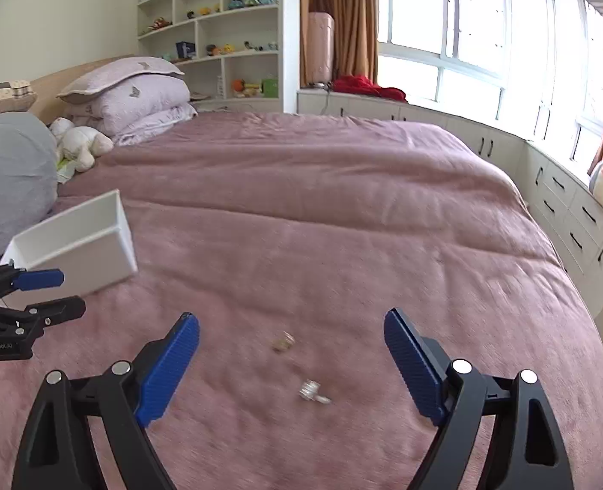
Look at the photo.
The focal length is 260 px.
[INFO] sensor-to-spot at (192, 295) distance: 33.1 cm.
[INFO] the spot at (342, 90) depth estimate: 160.4 cm.
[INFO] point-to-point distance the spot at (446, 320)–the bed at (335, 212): 27.4 cm.
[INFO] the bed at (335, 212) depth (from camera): 48.0 cm.
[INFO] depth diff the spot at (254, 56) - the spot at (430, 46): -34.3 cm.
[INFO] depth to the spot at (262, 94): 138.0 cm.
